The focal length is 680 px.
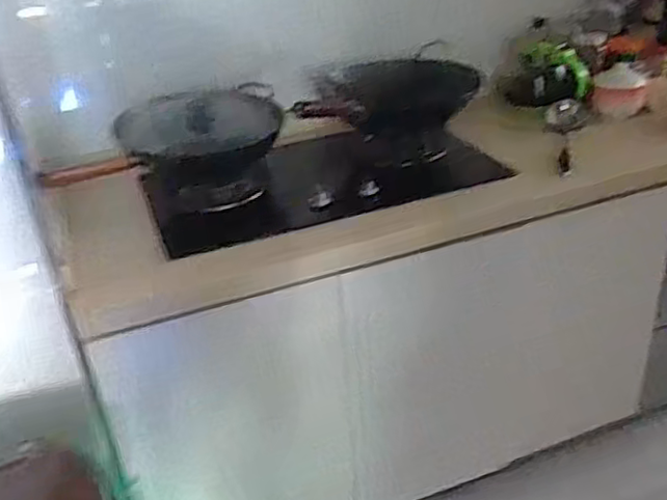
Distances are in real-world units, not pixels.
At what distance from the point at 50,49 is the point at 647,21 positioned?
4.356 ft

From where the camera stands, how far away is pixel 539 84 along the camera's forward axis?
1.587m

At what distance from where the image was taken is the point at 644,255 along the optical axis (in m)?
1.531

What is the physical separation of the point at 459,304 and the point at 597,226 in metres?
0.404

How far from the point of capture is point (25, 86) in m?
1.449

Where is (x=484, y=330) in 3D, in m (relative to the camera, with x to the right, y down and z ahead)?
(0.334, 0.178, 1.505)

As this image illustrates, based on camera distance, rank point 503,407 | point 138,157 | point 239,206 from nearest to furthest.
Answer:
point 138,157 → point 239,206 → point 503,407

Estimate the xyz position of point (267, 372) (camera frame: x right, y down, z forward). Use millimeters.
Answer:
(-124, 232, 1280)

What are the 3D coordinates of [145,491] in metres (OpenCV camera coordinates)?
(-0.350, 0.451, 1.271)

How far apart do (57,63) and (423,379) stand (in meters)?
1.047

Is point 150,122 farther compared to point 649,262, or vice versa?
point 649,262

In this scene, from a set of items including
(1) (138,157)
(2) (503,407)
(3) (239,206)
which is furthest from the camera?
(2) (503,407)

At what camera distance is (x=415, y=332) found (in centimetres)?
147.1

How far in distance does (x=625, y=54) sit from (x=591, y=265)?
1.587ft

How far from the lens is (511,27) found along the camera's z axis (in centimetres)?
161.3

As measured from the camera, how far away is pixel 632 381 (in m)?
1.691

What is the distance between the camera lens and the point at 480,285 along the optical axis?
1404 mm

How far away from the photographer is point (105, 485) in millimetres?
1029

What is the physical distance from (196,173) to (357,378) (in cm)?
51.7

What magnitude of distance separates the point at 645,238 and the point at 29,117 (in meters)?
1.381

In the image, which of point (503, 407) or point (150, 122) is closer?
point (150, 122)

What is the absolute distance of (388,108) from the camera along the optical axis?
1423mm
